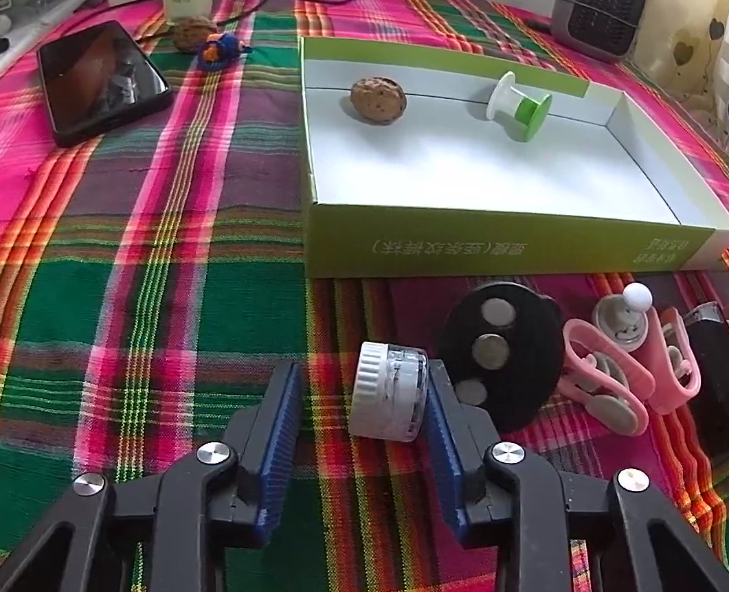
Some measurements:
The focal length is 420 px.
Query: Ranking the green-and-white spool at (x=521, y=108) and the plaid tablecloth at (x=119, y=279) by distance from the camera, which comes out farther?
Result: the green-and-white spool
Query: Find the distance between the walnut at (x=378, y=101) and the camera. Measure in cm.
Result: 20.0 cm
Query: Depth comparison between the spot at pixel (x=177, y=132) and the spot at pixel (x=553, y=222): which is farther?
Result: the spot at pixel (x=177, y=132)
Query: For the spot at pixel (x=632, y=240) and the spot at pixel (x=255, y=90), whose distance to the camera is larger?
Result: the spot at pixel (x=255, y=90)
